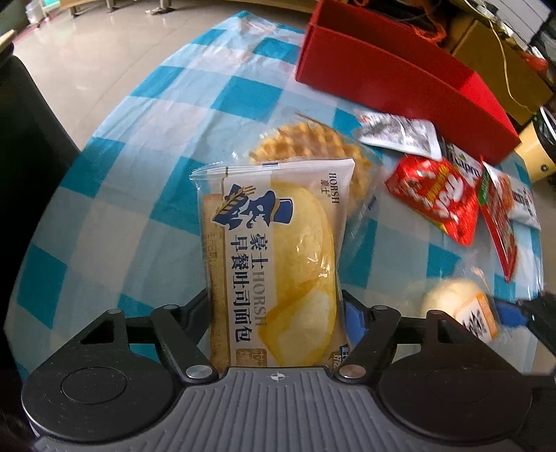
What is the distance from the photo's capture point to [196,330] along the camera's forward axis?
0.106 m

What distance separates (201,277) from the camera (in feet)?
0.539

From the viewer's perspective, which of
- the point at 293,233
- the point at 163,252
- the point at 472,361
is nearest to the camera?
the point at 472,361

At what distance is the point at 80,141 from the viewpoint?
0.470 meters

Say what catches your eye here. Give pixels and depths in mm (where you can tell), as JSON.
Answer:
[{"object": "waffle packet", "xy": [313, 146], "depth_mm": 175}, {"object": "yellow HORSH bread packet", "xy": [275, 250], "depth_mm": 131}, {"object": "dark chair", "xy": [28, 146]}]

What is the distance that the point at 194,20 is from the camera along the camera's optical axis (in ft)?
2.241

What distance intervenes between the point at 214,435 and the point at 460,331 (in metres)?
0.086

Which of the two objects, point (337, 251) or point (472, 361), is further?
point (337, 251)

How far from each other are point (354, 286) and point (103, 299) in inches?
7.07

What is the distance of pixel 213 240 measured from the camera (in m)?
0.133

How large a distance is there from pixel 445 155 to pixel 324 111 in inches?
5.37

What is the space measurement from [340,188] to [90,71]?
0.935 m

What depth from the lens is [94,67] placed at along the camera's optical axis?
1.857 ft

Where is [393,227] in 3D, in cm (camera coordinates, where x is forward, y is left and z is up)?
(19.7, -9.5, 0.6)

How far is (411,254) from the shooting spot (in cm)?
19.3

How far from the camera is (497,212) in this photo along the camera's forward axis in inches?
7.75

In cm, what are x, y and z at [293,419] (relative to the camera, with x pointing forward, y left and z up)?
(4.6, -0.4, -4.0)

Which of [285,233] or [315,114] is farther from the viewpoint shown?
[315,114]
